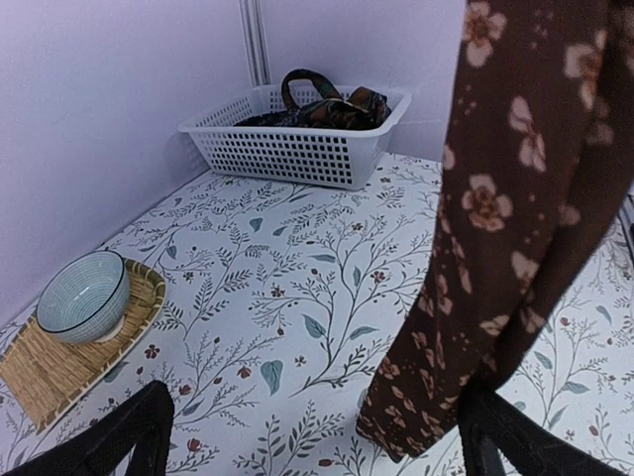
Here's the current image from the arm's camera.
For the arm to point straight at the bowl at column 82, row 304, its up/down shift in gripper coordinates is 11cm down.
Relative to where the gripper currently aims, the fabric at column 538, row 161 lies 4cm right and 8cm up.
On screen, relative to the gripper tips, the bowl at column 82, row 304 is higher.
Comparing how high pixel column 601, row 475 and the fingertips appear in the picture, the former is lower.
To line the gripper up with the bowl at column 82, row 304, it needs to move 24cm left.
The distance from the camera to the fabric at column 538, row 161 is 5cm.
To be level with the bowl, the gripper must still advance 17cm.
